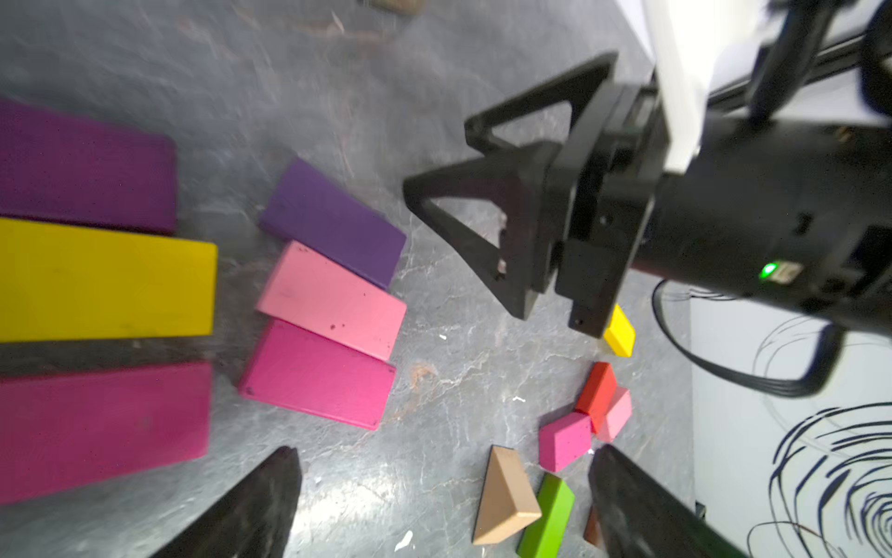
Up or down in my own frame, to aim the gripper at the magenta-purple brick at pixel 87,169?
up

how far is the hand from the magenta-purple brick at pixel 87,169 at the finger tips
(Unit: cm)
13.1 cm

